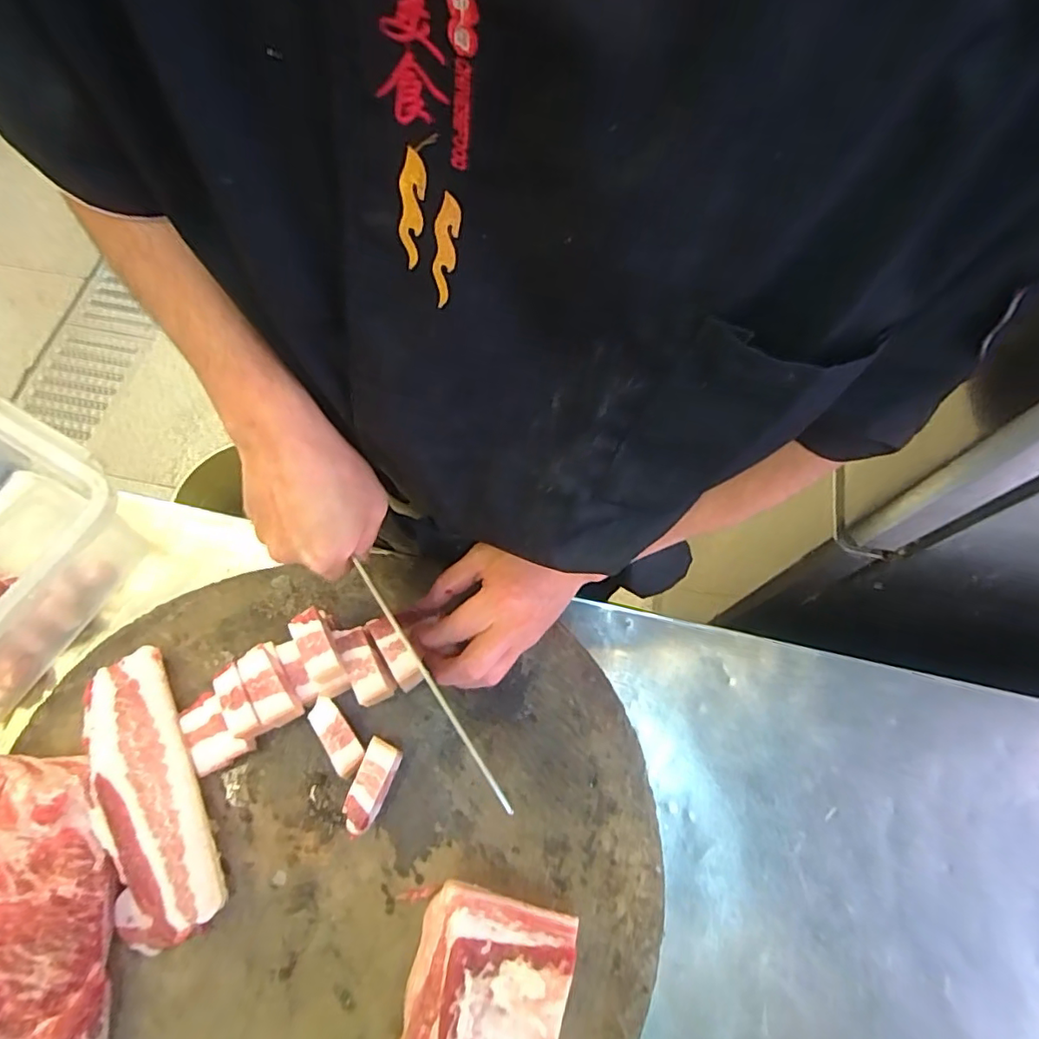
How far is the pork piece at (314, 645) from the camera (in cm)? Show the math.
Opposite edges: (304, 610), (339, 693)
True size ~ 6.3 cm
Size in pixels = sqrt((339 - 304)**2 + (693 - 610)**2) = 90 px
Focal length ~ 570 px
Distance from the camera = focal length * true size / size in pixels = 570 * 6.3 / 90 = 39.9 cm
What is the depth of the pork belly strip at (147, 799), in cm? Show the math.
Opposite edges: (127, 655), (180, 943)
True size ~ 19.9 cm
Size in pixels = sqrt((180 - 127)**2 + (943 - 655)**2) = 293 px
Distance from the camera = focal length * true size / size in pixels = 570 * 19.9 / 293 = 38.7 cm
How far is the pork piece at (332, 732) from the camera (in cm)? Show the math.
Opposite edges: (317, 697), (356, 770)
True size ~ 5.9 cm
Size in pixels = sqrt((356 - 317)**2 + (770 - 697)**2) = 83 px
Distance from the camera = focal length * true size / size in pixels = 570 * 5.9 / 83 = 40.5 cm
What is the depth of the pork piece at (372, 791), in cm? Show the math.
Opposite edges: (388, 742), (349, 833)
True size ~ 6.9 cm
Size in pixels = sqrt((388 - 349)**2 + (833 - 742)**2) = 99 px
Distance from the camera = focal length * true size / size in pixels = 570 * 6.9 / 99 = 39.7 cm
